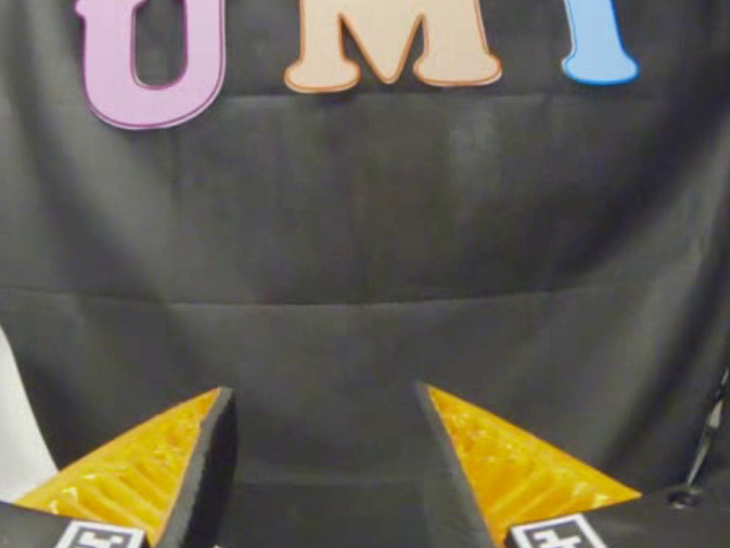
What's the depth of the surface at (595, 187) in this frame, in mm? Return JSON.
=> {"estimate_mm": 788}
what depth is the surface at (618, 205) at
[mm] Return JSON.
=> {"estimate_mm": 803}
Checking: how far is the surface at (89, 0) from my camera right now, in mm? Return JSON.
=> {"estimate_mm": 711}
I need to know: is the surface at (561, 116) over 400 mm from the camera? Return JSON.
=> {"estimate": true}
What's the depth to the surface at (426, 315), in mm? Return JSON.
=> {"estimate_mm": 811}
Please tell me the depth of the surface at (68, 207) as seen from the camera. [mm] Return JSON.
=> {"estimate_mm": 766}
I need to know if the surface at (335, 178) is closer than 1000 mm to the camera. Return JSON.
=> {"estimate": true}
